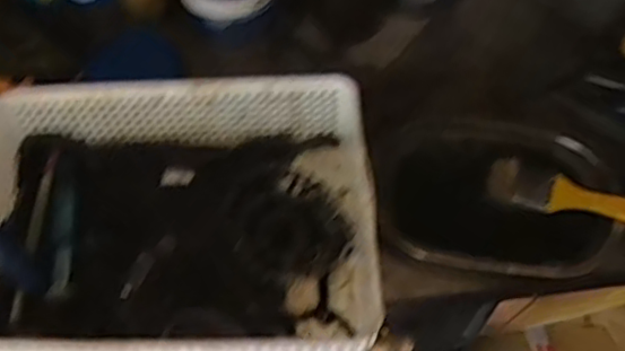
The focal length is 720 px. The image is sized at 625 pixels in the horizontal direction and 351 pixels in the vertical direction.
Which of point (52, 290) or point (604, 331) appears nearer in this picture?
point (52, 290)

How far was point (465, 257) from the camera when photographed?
2.044 feet

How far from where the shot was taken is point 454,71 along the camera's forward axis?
2.426ft

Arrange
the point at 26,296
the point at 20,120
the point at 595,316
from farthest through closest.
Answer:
the point at 595,316
the point at 20,120
the point at 26,296

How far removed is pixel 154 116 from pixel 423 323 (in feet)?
1.309

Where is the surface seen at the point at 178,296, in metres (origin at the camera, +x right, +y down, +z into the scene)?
(-0.112, 0.100, 0.591)

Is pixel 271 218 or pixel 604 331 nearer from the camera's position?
pixel 271 218

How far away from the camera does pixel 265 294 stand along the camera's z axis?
23.16 inches

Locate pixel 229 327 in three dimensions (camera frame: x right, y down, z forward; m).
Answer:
(-0.066, 0.122, 0.572)

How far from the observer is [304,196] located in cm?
64.0

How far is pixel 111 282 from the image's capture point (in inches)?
23.39

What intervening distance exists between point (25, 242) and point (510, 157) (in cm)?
44.3

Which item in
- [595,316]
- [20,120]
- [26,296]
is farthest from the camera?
[595,316]

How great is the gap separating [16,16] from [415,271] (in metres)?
0.471

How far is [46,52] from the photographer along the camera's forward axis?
722 millimetres

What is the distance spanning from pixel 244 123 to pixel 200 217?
98 mm

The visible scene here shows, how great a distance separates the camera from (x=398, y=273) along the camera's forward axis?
2.079 feet

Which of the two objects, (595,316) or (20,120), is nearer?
(20,120)

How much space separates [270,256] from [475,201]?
0.202m

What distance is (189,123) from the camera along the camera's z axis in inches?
26.07

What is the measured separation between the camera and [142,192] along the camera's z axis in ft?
2.138

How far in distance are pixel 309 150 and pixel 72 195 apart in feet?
0.732

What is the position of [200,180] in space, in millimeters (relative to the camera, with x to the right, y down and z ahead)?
(-104, 4, 660)
